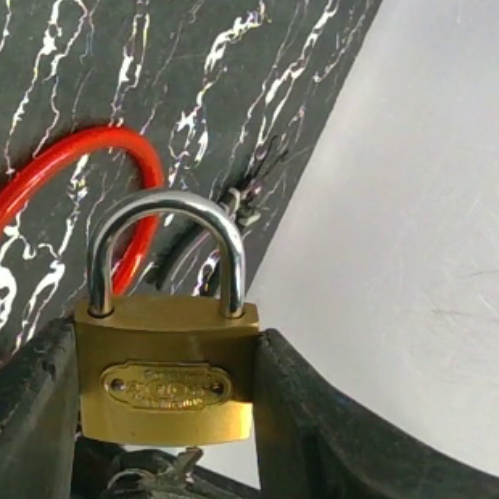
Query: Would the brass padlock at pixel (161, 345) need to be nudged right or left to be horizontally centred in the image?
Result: right
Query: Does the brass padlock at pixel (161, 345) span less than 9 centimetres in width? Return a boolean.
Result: true
